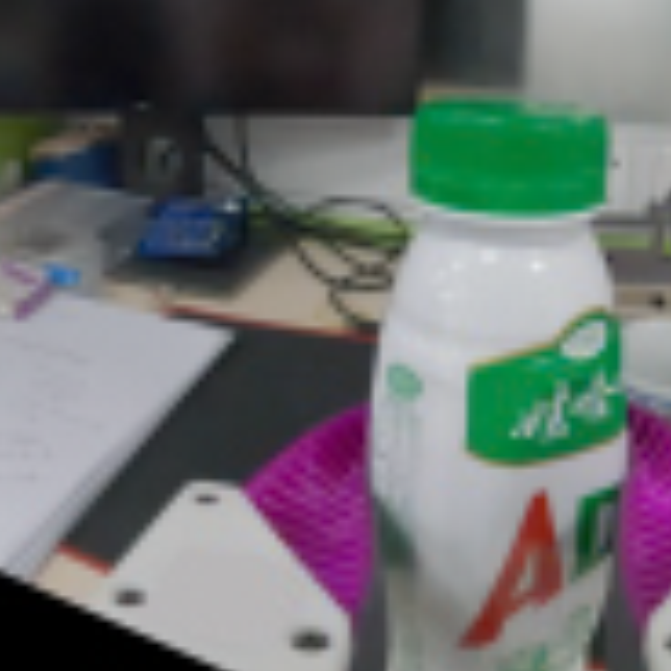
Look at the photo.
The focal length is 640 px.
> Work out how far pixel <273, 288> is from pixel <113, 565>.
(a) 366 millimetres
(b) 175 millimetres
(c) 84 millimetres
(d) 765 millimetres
a
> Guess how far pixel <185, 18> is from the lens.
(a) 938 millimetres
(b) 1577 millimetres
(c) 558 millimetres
c
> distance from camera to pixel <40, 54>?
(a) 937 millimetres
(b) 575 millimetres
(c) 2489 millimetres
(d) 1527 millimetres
b
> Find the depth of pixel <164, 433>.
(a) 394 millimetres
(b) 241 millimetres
a
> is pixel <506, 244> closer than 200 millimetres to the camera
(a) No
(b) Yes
b
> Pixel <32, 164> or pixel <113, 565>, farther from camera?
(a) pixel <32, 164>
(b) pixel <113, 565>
a
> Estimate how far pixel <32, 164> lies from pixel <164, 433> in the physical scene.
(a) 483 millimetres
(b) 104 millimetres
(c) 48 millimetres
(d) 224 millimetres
a
